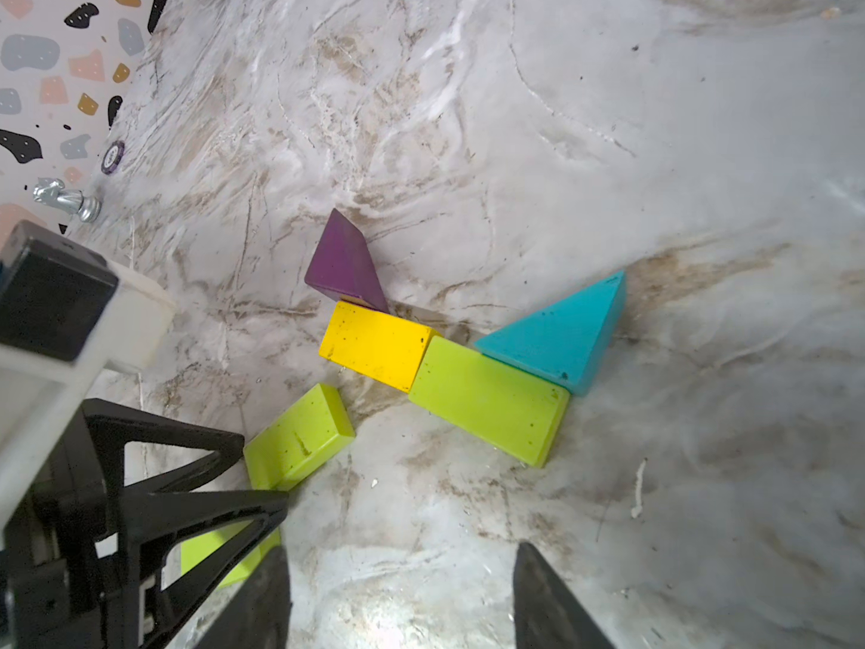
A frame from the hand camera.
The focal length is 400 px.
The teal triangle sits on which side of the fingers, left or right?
right

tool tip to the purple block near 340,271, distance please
13.4 cm

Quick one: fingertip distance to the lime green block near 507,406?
7.8 cm

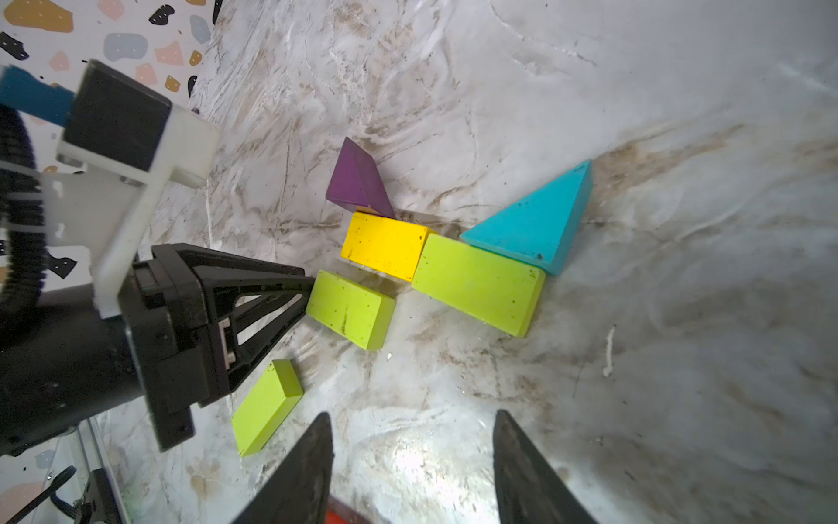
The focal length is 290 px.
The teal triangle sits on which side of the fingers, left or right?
right

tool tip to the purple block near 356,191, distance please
12.4 cm

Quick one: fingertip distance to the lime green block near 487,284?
6.6 cm

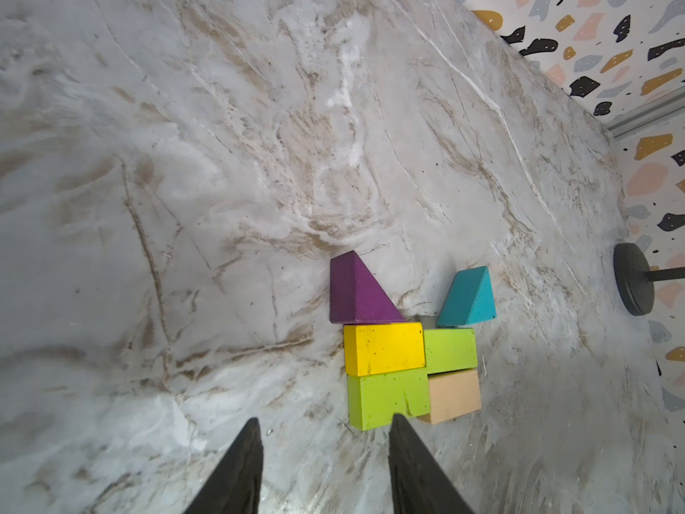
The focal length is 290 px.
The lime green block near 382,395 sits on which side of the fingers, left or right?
right

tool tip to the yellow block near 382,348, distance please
10.4 cm

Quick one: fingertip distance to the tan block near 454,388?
16.3 cm

